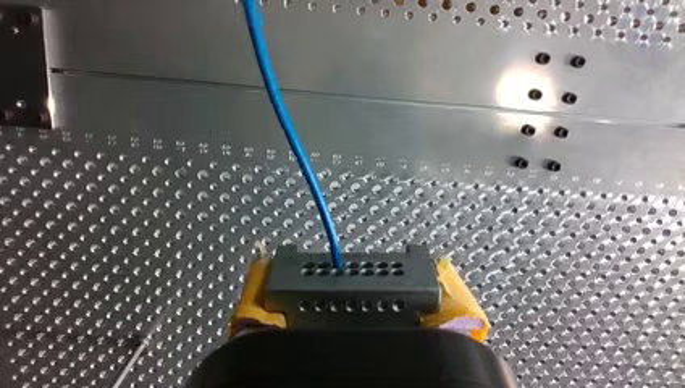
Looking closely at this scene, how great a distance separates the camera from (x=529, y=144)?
0.438 m

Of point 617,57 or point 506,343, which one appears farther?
point 506,343

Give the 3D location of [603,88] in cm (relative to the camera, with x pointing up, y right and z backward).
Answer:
(10.3, 22.4, -42.3)

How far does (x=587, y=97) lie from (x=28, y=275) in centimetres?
54.2

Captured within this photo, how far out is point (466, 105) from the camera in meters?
0.427

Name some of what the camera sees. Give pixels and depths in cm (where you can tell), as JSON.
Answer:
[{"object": "blue cable", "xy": [288, 131]}, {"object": "grey connector block", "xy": [353, 301], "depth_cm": 11.0}]

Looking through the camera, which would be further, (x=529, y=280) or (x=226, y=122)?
(x=529, y=280)

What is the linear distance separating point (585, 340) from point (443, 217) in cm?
20.4

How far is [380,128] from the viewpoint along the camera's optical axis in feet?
1.416

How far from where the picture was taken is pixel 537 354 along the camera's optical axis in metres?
0.506

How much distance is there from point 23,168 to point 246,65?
22.4cm

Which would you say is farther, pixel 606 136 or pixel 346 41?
pixel 606 136

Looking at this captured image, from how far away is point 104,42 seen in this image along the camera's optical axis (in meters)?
0.408

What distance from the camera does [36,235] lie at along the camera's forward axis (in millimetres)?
458

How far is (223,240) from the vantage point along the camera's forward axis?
0.464 meters

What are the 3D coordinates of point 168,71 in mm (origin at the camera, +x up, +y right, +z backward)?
(115, -149, -415)

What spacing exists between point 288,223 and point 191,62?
0.540 ft

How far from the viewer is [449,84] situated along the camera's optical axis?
421 mm
